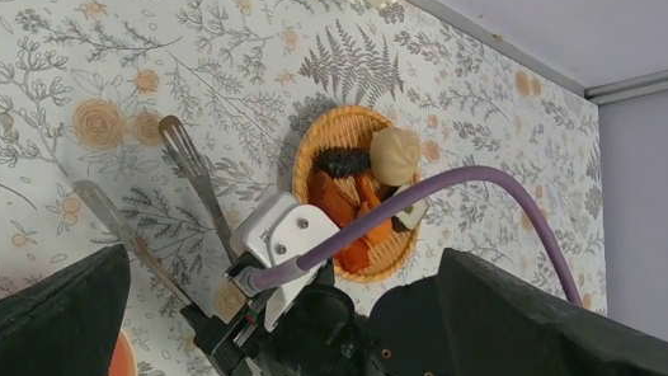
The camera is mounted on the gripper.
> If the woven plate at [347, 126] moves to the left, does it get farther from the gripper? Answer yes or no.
No
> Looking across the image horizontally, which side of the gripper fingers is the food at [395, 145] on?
Right
